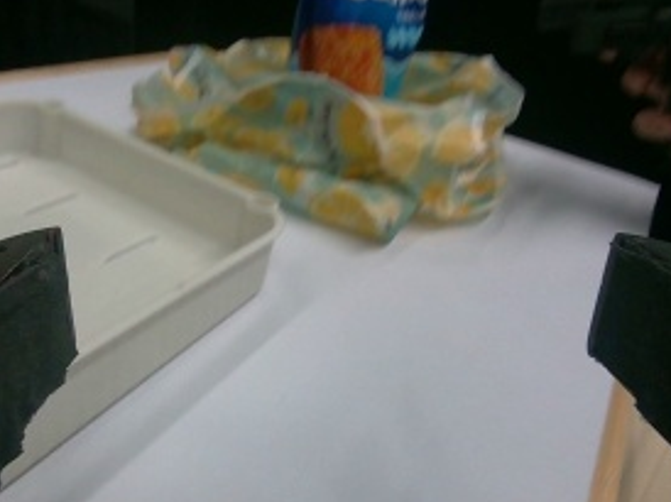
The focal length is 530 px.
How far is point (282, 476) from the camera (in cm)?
17.9
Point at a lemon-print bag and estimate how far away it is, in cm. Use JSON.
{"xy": [366, 162], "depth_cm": 34.1}
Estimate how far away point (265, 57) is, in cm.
49.0
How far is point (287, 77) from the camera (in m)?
0.333
